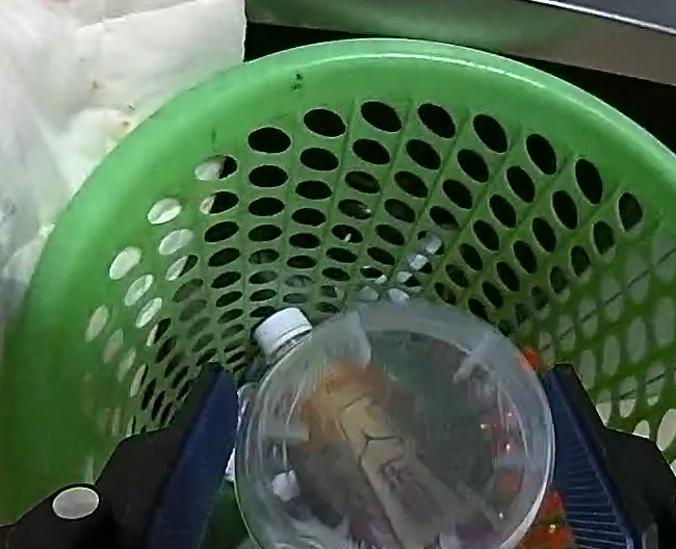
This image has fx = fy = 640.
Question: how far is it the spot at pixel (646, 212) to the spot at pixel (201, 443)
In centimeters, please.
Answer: 21

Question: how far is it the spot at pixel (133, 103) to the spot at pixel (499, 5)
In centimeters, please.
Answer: 14

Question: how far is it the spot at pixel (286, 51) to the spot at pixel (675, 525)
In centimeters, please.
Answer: 19

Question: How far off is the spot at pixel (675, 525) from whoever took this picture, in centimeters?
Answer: 7

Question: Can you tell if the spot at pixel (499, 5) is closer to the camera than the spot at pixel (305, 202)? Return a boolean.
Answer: true

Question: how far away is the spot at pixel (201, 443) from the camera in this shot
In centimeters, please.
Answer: 10

